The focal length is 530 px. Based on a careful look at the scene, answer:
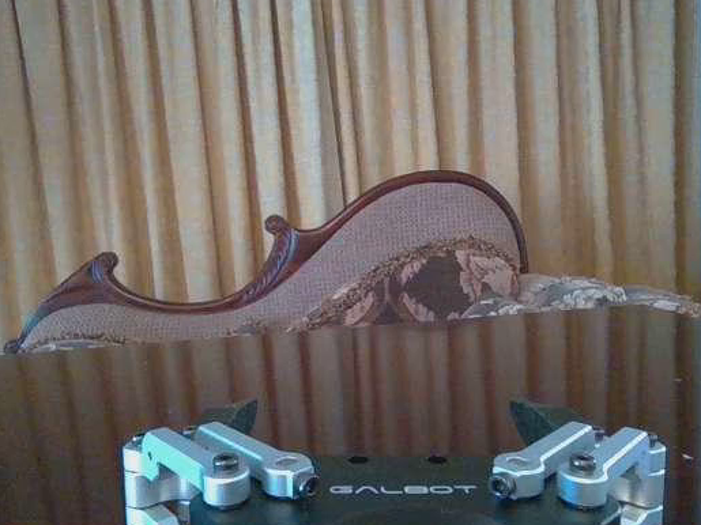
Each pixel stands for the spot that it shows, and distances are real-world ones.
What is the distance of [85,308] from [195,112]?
0.928 meters

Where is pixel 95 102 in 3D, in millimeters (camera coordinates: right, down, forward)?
(-1019, -640, 2168)

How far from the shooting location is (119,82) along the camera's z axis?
2.171 m

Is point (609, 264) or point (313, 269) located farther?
point (609, 264)

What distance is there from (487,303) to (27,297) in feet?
6.435

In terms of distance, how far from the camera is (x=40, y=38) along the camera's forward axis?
2148 millimetres

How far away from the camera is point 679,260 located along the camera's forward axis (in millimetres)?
2270

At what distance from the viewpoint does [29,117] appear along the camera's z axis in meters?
2.164

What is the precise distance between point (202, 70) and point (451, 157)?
1072mm

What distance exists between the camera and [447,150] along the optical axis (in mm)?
2243

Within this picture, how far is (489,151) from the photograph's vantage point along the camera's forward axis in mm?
2256

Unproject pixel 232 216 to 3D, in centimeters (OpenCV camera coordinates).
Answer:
(-48.5, -18.5, 220.7)

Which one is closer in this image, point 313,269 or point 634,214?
point 313,269

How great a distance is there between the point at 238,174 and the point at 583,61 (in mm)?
1500

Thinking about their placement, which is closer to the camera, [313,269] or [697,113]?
[313,269]

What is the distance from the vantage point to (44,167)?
2177mm

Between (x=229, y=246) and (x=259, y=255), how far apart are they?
0.132 meters

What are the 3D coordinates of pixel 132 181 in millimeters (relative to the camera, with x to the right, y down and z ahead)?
(-887, -329, 2196)

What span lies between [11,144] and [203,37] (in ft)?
2.900

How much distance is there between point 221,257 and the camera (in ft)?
7.292

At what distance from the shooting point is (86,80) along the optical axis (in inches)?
85.21
